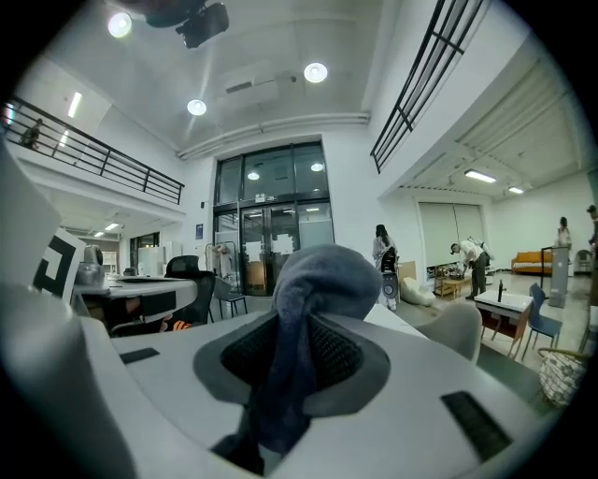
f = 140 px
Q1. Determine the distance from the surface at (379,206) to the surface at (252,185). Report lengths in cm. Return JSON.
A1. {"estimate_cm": 358.6}

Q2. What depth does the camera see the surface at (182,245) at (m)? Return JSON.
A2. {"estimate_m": 3.836}

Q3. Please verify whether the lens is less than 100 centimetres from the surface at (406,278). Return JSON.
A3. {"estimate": false}

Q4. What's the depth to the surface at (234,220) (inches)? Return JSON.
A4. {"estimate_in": 157.5}

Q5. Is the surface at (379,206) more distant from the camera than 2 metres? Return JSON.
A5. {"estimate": true}

